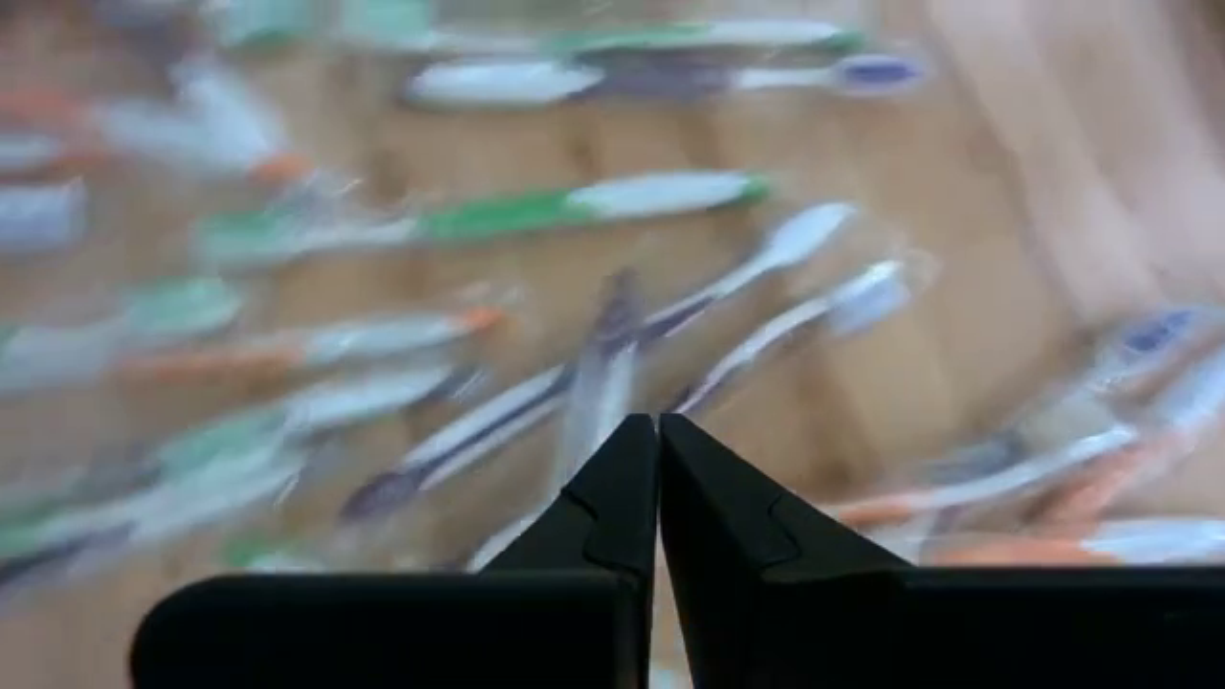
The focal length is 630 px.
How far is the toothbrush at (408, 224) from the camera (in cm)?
20.7
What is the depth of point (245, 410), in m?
0.19
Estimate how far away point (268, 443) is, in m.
0.18
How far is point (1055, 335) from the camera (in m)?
0.22
